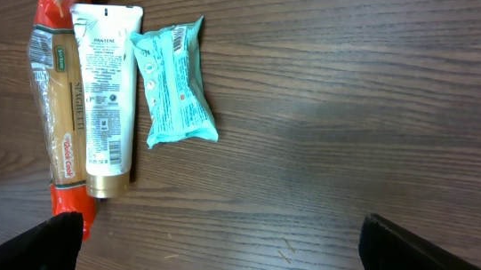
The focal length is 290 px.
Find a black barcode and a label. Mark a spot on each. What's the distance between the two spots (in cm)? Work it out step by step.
Black barcode: pixel (40, 53), depth ≈ 31.0 cm
Label: pixel (66, 142), depth ≈ 32.3 cm
Difference in the image plane ≈ 10.0 cm
Depth difference = 32.3 - 31.0 = 1.3 cm
Total distance = √(difference in the image plane² + depth difference²) = √(10.0² + 1.3²) = 10.1 cm
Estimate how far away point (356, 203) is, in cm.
26.8
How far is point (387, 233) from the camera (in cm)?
8.0
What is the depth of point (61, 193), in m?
0.326
